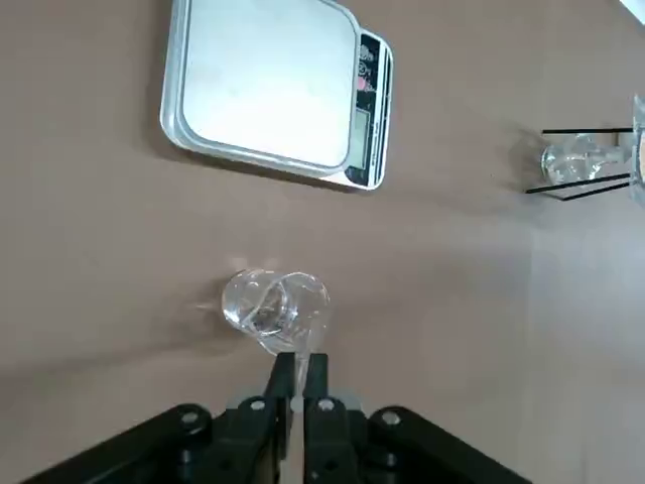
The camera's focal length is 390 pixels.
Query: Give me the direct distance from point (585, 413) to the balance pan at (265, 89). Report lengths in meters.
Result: About 0.739 m.
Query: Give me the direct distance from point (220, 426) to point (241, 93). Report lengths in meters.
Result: About 0.236 m.
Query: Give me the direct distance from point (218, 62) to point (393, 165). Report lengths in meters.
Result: About 0.206 m.
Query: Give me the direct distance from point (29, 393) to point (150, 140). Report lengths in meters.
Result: About 0.182 m.
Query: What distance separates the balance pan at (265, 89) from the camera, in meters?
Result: About 0.289 m.
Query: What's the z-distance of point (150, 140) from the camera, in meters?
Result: About 0.278 m.
